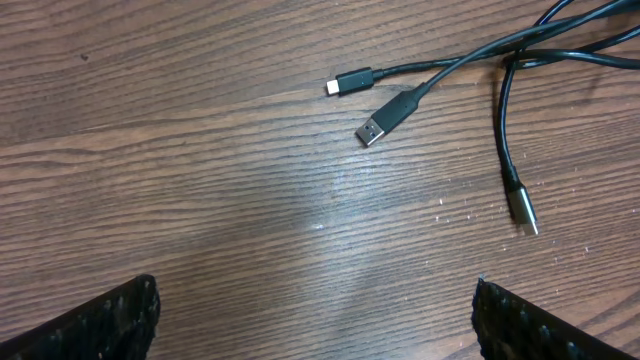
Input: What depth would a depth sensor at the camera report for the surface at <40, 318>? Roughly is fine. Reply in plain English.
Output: It's 174 millimetres away.
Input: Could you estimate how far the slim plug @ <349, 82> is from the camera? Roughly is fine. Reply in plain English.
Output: Looks like 197 millimetres.
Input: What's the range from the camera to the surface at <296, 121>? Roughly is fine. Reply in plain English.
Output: About 198 millimetres from the camera.
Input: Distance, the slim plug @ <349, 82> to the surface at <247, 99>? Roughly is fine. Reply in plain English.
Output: Just about 63 millimetres.
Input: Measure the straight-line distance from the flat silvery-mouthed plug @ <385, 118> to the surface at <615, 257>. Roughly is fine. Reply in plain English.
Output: They're about 171 millimetres apart.
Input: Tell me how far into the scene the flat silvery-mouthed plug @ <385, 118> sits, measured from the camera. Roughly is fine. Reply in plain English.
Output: Maybe 193 millimetres.
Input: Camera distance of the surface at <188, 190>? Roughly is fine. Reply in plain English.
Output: 188 millimetres.
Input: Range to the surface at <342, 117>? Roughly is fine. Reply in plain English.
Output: The surface at <342, 117> sits about 201 millimetres away.
